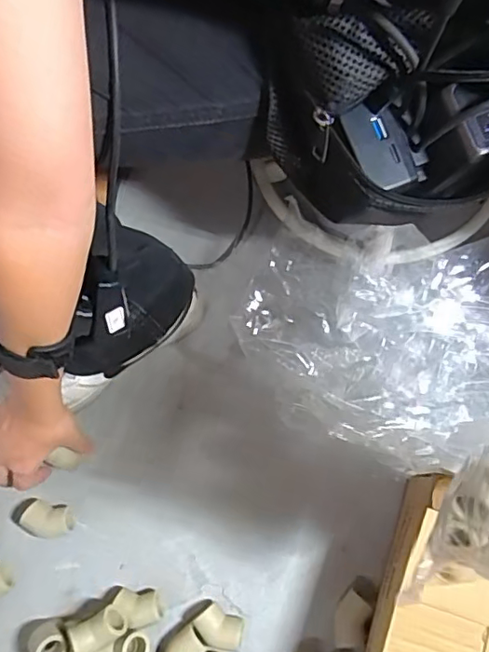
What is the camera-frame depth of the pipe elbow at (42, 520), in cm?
55.3
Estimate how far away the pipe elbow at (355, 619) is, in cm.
52.2
